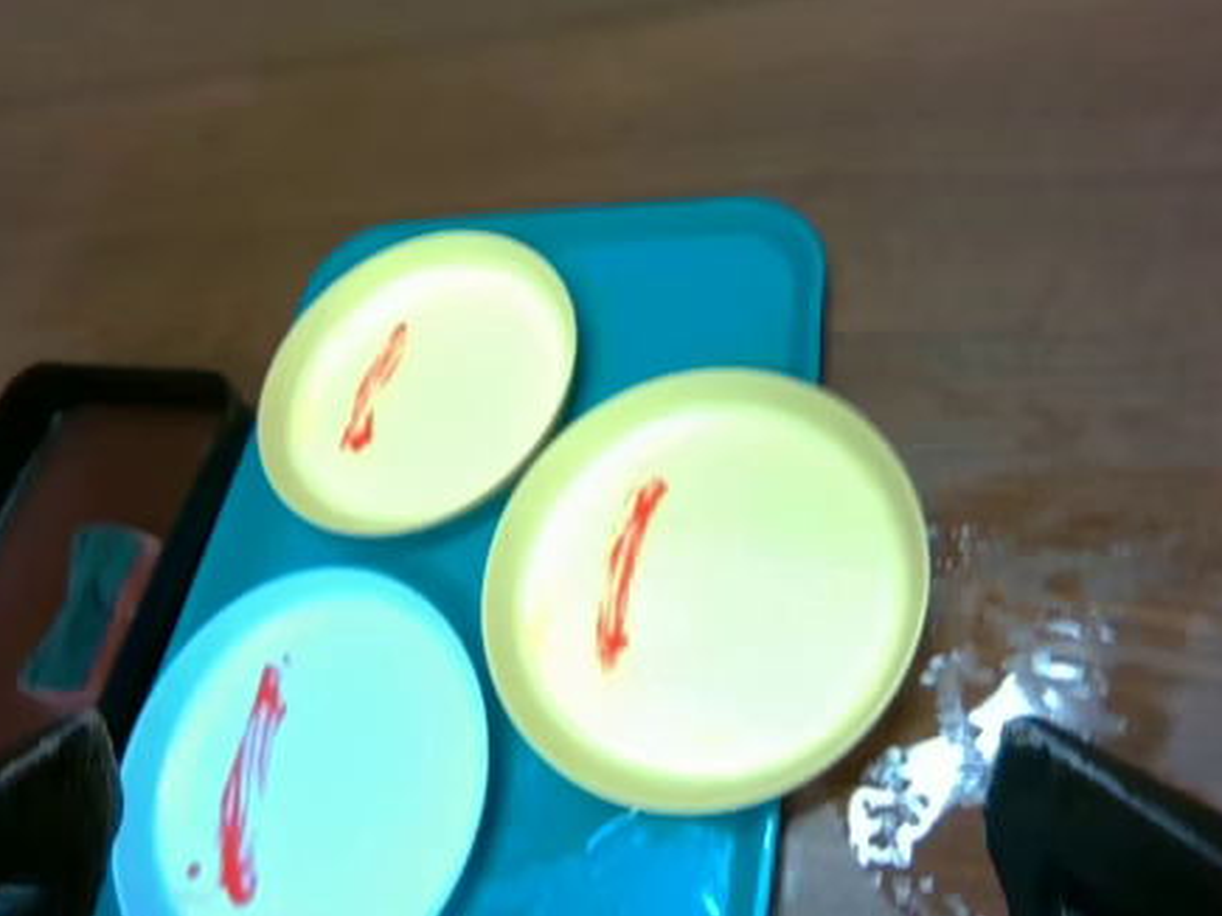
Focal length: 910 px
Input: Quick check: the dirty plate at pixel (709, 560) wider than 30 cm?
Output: No
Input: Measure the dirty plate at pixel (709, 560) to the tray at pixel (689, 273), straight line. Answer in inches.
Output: 6.5 in
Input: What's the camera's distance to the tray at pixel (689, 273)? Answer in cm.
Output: 48.7 cm
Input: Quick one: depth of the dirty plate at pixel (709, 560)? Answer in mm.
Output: 399 mm
